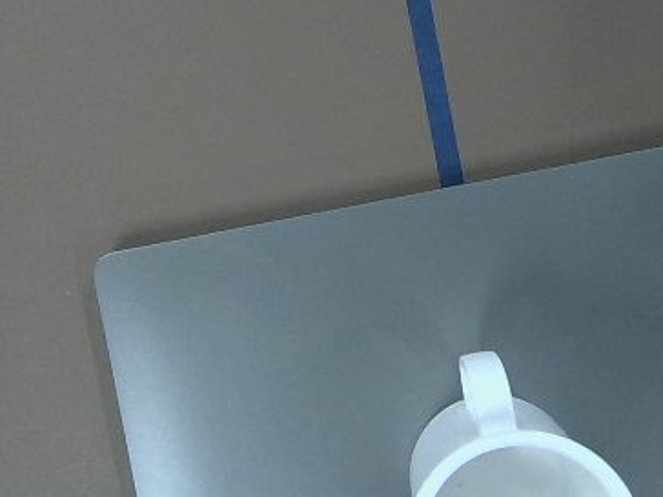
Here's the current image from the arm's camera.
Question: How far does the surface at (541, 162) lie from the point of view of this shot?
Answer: 35.1 cm.

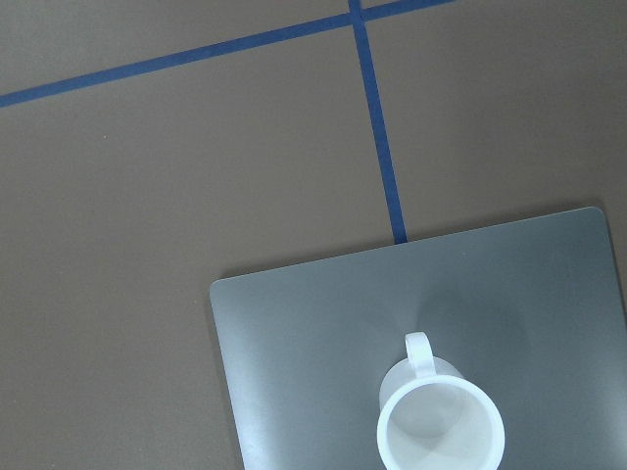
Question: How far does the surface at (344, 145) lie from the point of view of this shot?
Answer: 35.5 cm.

